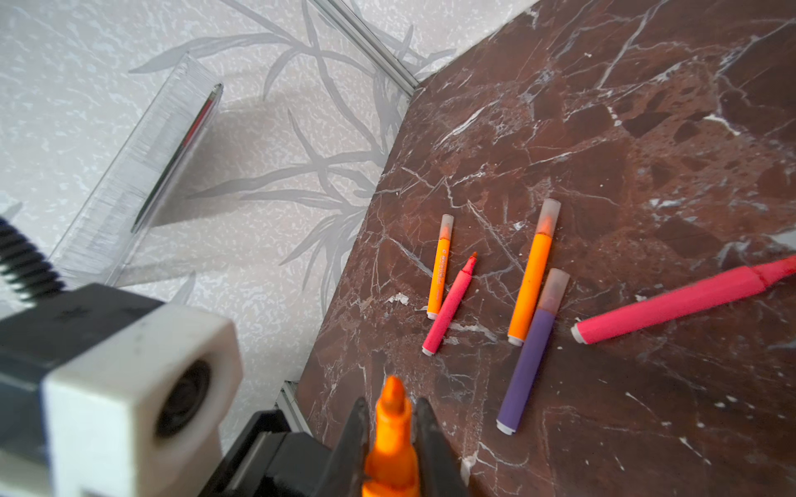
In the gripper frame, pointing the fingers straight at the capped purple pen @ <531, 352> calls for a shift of 121 mm to the right and 86 mm down.
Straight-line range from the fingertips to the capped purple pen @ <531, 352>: 183 mm.
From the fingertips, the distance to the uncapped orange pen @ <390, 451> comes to 27 mm.
